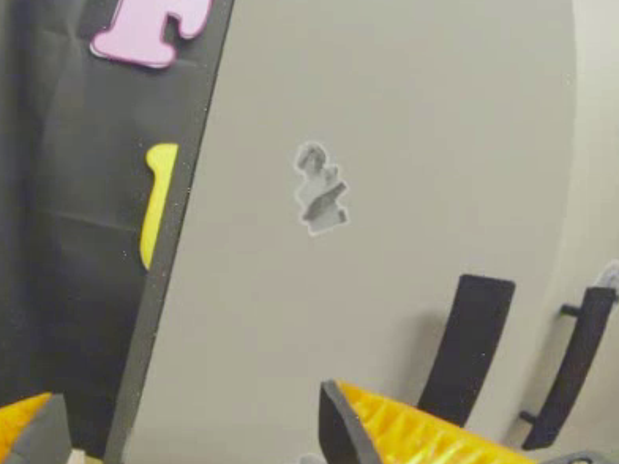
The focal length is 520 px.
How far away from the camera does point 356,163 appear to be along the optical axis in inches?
14.40

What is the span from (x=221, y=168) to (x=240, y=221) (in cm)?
4.9

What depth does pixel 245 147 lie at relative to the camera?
37.8cm

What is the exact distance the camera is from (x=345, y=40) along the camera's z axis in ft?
1.202

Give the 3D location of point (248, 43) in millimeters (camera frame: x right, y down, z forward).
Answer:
(-45, -172, 380)

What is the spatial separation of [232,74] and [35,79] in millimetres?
690

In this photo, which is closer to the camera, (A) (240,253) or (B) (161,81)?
(A) (240,253)

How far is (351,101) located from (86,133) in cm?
70.1

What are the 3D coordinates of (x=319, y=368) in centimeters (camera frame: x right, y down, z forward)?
(1.2, 11.7, 37.0)

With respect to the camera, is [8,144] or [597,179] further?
[8,144]

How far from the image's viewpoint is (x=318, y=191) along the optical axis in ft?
1.214

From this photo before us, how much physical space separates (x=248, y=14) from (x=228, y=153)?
0.136m

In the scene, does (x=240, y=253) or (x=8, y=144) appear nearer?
(x=240, y=253)

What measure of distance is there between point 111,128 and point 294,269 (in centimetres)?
69.6

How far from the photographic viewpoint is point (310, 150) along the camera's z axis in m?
0.371

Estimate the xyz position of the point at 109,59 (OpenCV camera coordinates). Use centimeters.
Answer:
(-39.6, -39.2, 89.9)

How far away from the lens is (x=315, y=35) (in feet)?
1.219

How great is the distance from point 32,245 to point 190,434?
640mm

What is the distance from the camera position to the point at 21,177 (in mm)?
831

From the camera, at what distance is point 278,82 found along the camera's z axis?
376 millimetres

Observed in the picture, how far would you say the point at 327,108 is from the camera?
14.55 inches
